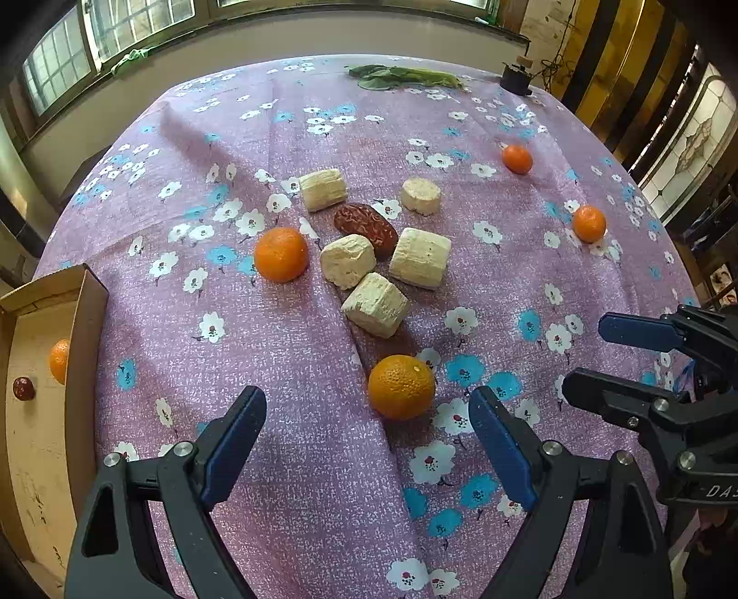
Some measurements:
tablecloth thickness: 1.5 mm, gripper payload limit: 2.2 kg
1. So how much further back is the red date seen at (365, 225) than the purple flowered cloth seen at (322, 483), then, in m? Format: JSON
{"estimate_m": 0.055}
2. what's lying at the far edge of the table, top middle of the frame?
green leafy vegetable
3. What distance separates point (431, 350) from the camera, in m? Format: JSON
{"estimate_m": 0.158}
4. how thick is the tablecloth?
1.5 mm
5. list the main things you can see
oranges, red dates, pale cylindrical chunks, cardboard box, leafy greens, flowered tablecloth, gripper jaws
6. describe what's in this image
Black gripper jaws reach over a table with a purple flowered cloth, holding scattered orange fruits, pale chunks, a wrinkled red date and some greens, with a cardboard box at the left.
